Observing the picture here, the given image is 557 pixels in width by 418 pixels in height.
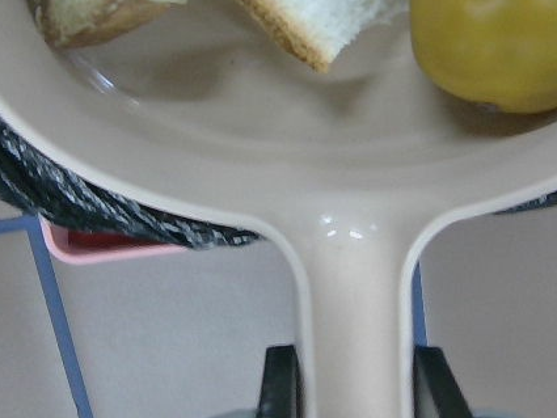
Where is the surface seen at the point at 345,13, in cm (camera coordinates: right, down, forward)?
(2.0, -5.9, 18.1)

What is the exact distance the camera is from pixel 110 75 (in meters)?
0.19

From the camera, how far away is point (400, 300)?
0.462ft

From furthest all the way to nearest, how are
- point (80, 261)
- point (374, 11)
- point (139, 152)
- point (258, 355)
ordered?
point (258, 355)
point (80, 261)
point (374, 11)
point (139, 152)

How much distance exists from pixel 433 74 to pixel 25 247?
320 mm

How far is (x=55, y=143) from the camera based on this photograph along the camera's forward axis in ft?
0.47

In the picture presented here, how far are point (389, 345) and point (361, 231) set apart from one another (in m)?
0.03

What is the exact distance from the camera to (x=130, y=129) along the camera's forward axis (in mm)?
175

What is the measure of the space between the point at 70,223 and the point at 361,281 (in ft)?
0.53

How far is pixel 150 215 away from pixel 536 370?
12.46 inches

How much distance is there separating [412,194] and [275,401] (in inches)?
2.30

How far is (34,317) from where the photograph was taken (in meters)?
0.42

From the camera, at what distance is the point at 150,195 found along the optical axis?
14.4cm

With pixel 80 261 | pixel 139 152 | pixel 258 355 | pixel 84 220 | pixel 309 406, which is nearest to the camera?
pixel 309 406

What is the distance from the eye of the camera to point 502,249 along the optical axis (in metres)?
0.41

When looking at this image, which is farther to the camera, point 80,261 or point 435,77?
point 80,261

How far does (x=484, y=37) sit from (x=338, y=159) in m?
0.06

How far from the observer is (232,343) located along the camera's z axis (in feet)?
1.39

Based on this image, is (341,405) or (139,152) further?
(139,152)

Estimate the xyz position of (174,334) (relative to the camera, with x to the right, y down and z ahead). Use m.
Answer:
(-0.070, 0.085, 0.422)

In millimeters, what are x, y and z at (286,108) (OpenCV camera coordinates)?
(2, -32, 191)

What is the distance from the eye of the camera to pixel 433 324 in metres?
0.42

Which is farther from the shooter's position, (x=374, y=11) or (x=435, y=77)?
(x=374, y=11)
